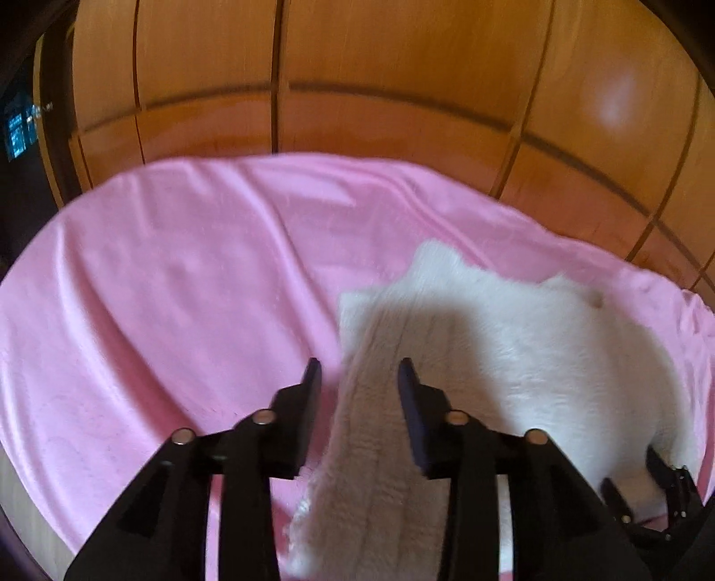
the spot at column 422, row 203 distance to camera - 0.328 meters.
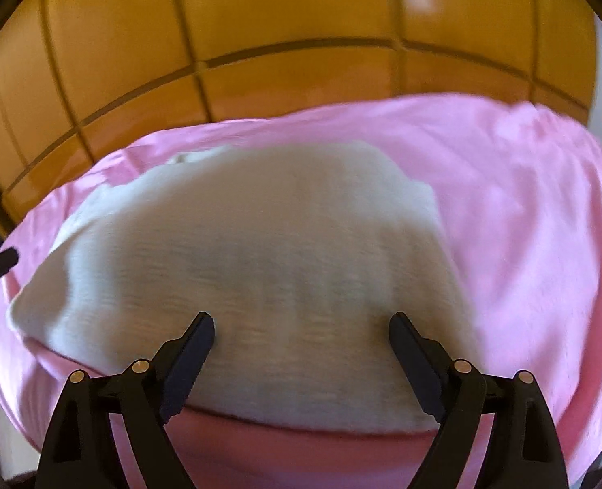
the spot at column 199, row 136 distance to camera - 0.428 meters.
